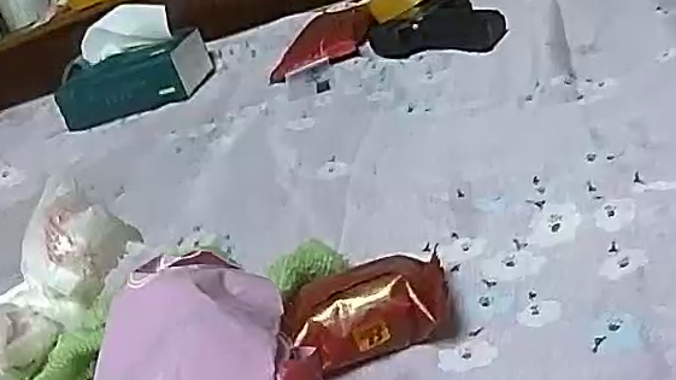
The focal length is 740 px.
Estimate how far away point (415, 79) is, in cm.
53.2
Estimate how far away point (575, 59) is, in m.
0.46
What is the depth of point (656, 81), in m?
0.39
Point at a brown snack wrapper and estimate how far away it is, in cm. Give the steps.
Pixel: (378, 308)
Endpoints: (352, 269), (383, 353)
Span in the image = √((383 − 352)² + (353 − 269)²) = 90 px
Physical span ≈ 3.3 cm
Depth = focal length × physical span ÷ span in the image = 740 × 3.3 ÷ 90 = 27.1 cm
